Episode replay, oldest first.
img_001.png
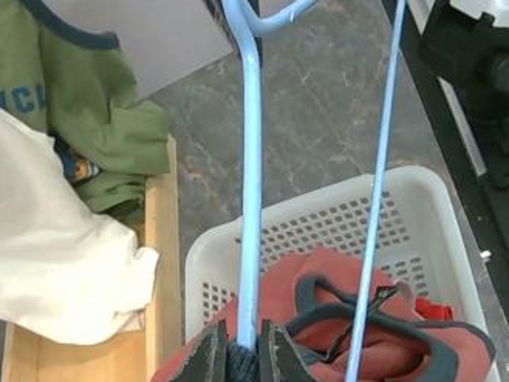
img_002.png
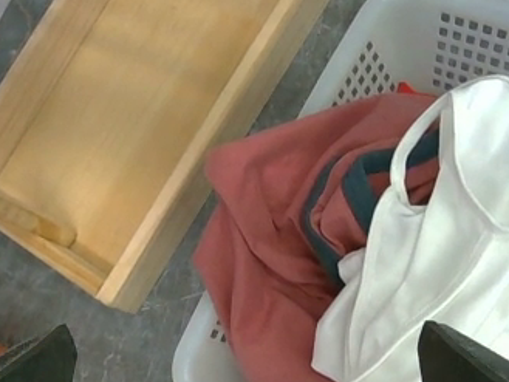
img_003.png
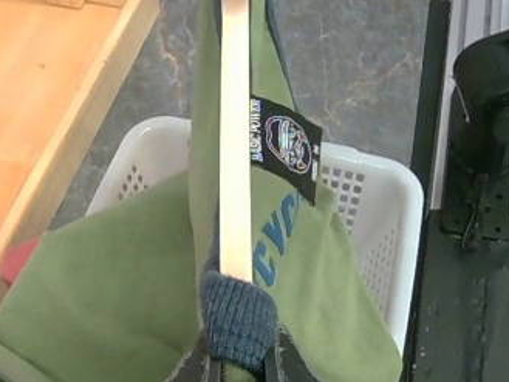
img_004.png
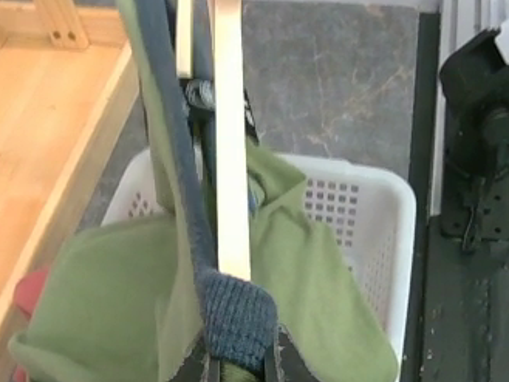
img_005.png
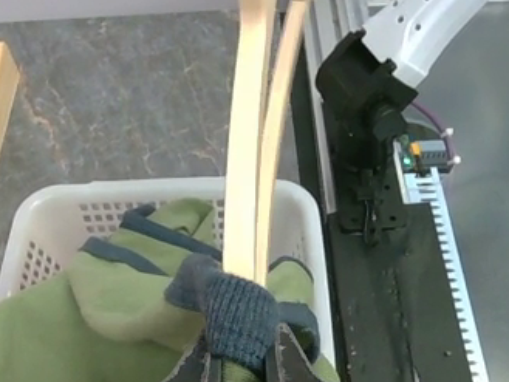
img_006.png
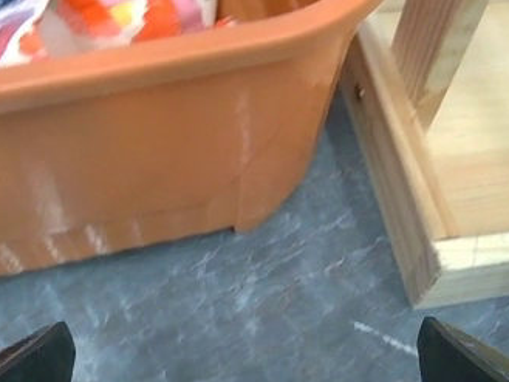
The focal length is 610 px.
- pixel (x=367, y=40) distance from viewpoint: 36.1 cm
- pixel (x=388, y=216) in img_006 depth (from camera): 34.3 cm
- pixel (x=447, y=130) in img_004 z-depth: 67.2 cm
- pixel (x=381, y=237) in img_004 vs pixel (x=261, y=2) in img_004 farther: Pixel (x=261, y=2) in img_004
